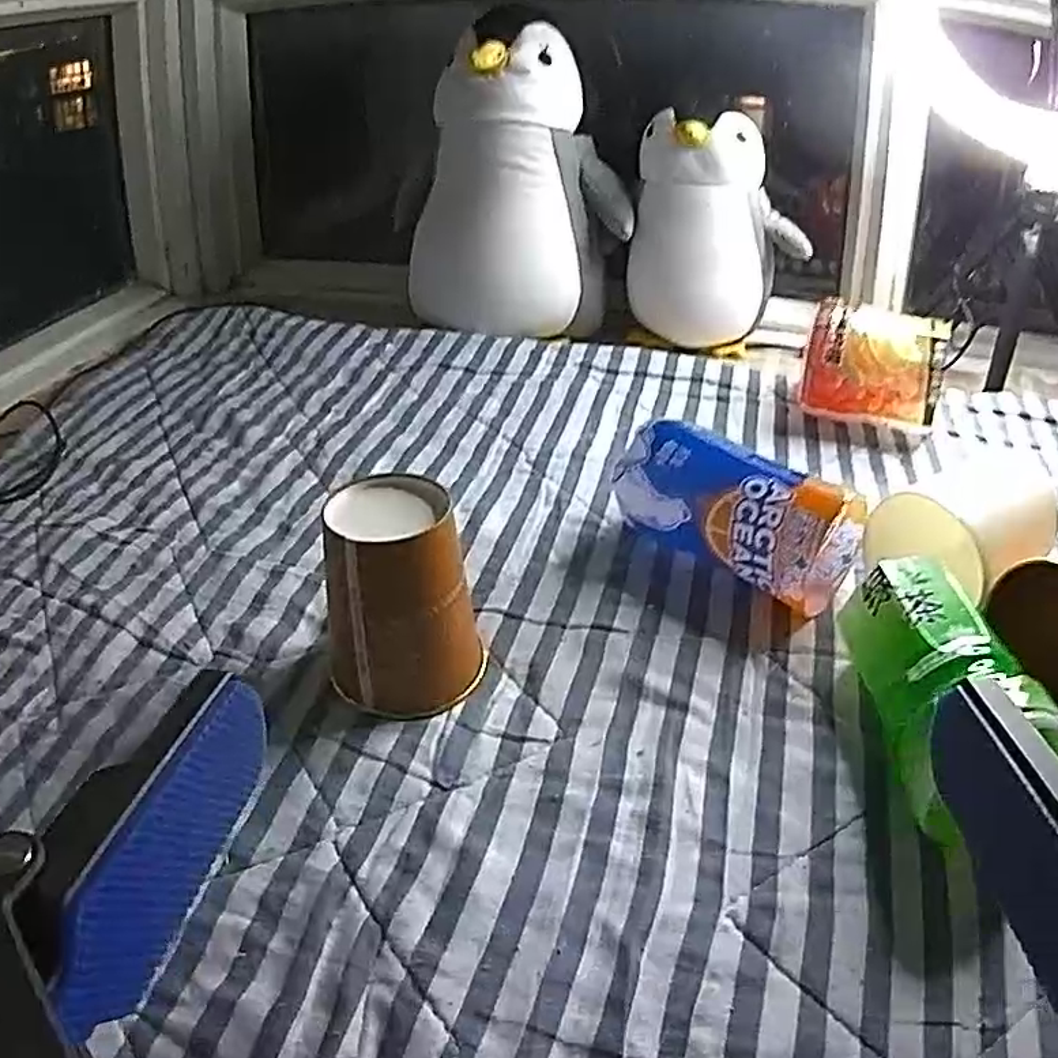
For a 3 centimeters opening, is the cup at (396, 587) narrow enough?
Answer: No
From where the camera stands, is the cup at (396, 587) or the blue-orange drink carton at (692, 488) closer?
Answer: The cup
